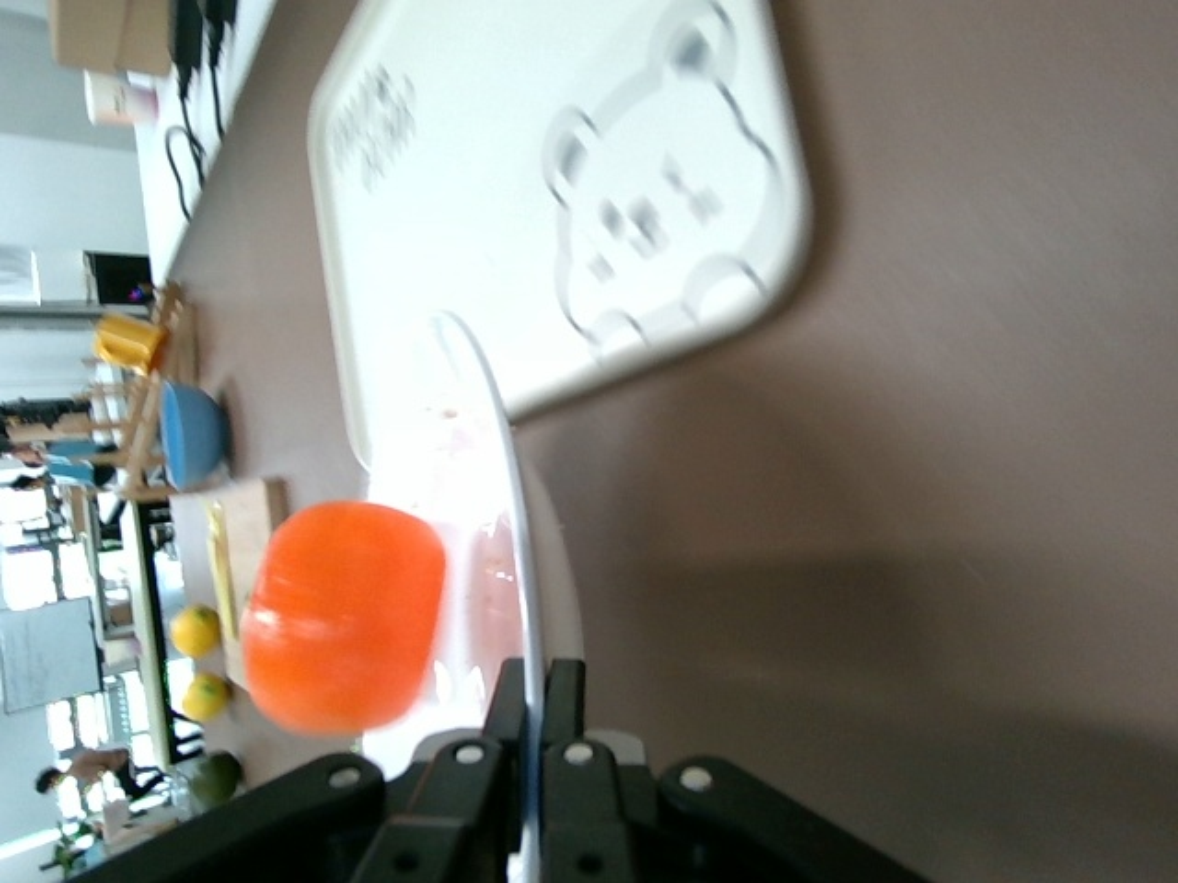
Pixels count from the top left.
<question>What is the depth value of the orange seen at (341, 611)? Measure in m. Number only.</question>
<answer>0.193</answer>
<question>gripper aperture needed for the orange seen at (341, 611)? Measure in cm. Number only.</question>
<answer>5.1</answer>
